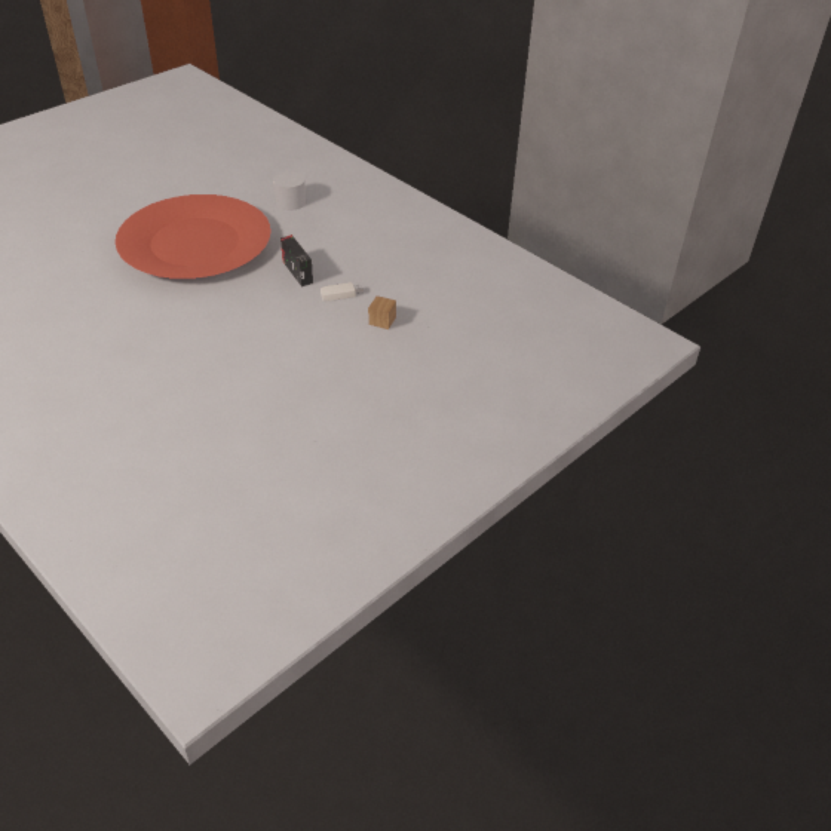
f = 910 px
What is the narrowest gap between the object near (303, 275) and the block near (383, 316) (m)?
Roughly 0.094 m.
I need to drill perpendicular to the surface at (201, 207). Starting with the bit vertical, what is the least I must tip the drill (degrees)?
Roughly 15 degrees.
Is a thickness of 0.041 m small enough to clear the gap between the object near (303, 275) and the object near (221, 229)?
No.
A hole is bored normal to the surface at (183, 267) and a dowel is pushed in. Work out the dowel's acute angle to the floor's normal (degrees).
Roughly 13 degrees.
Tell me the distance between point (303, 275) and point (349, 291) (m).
Roughly 0.060 m.
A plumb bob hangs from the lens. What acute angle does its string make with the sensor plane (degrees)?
Roughly 44 degrees.
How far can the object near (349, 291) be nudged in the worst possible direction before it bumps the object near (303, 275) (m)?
Roughly 0.023 m.
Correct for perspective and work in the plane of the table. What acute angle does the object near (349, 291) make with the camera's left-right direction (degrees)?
Roughly 16 degrees.
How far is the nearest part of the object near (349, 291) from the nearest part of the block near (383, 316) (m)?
Roughly 0.037 m.
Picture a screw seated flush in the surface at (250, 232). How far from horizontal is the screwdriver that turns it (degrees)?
Roughly 74 degrees.
